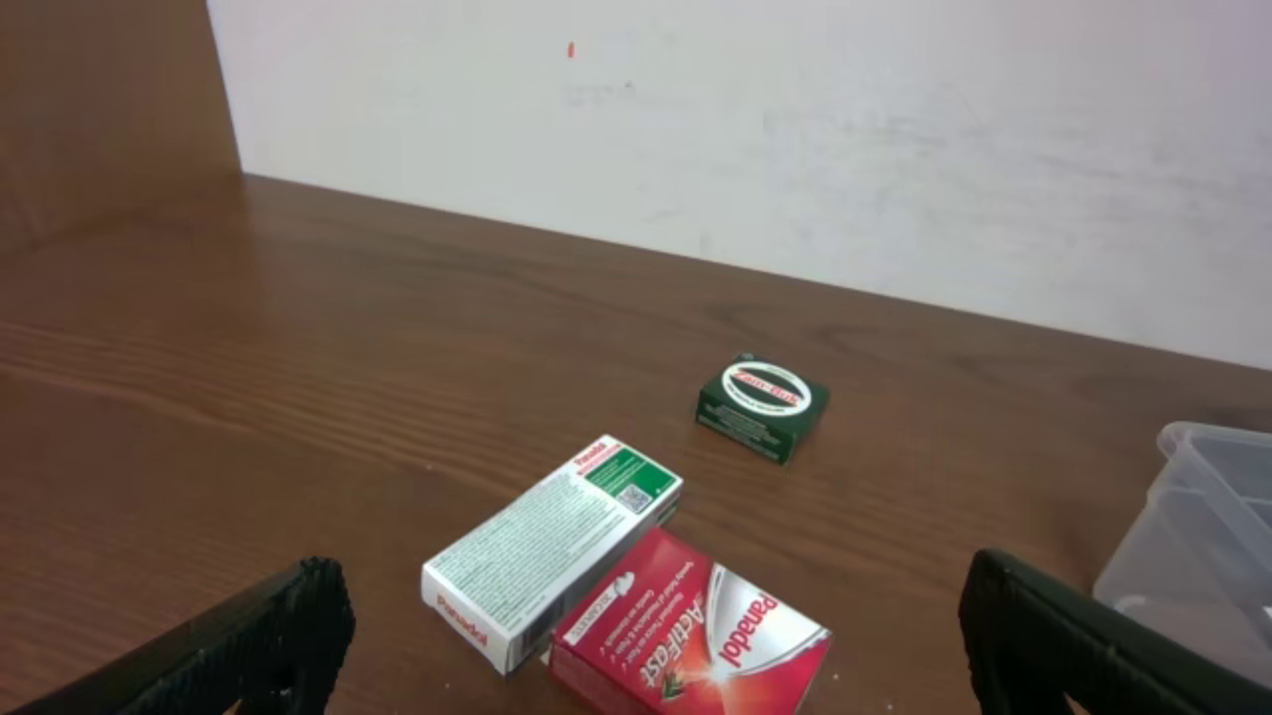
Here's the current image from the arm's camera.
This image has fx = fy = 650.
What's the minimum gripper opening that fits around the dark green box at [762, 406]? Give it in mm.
65 mm
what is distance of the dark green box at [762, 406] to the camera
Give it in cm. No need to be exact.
38 cm
